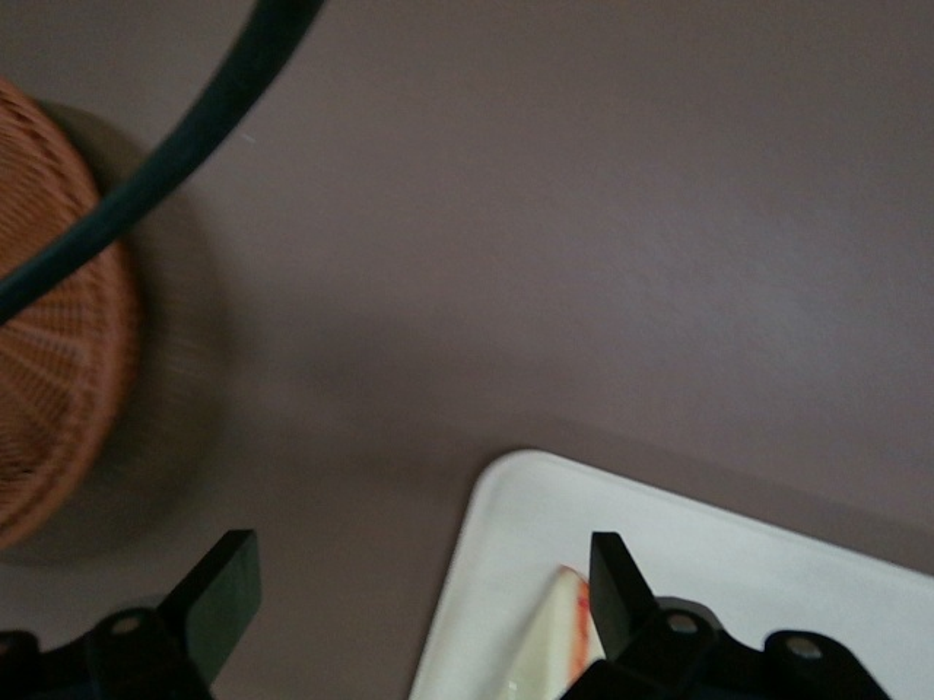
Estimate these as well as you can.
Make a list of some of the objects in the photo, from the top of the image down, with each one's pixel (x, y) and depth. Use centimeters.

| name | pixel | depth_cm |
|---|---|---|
| brown wicker basket | [67, 360] | 34.1 |
| white tray | [530, 514] | 32.1 |
| white and red object | [561, 640] | 32.5 |

